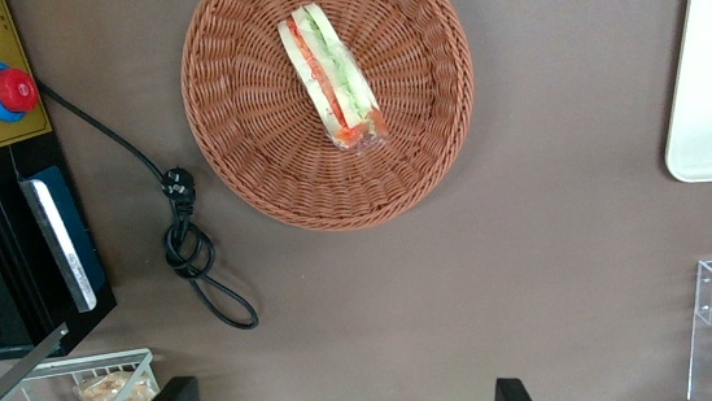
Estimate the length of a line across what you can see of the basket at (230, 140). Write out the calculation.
Physical size ~ 28.8 cm
Edges: (182, 79), (472, 79)
Apparent size = 472 - 182 = 290 px
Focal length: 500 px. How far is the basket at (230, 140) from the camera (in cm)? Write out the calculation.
Distance = focal length * physical size / apparent size = 500 * 28.8 / 290 = 49.7 cm
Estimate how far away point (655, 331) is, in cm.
66.7
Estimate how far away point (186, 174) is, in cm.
57.4
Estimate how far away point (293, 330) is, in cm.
67.3
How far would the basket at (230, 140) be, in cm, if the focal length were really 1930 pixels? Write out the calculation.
Distance = focal length * physical size / apparent size = 1930 * 28.8 / 290 = 191.7 cm
